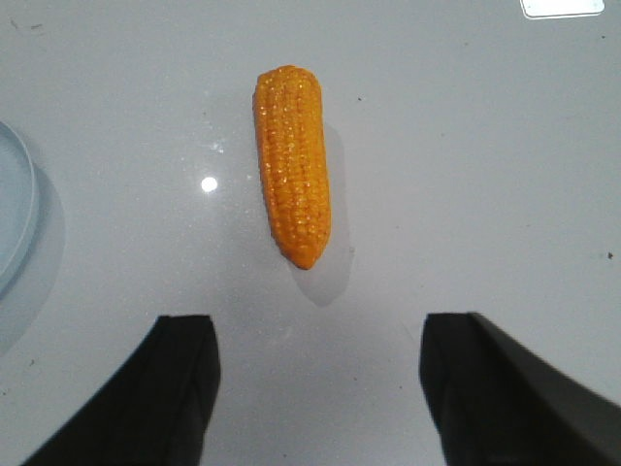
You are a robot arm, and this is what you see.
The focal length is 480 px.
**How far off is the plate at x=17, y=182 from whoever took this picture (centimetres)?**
It's roughly 33.3 cm from the lens.

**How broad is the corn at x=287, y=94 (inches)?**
It's about 1.5 in across.

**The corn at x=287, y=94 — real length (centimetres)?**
12.9 cm or so.

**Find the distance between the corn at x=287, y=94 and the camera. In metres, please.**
Close to 0.294 m.

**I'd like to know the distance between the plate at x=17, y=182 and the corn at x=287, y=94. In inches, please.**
Somewhere around 7.8 in.

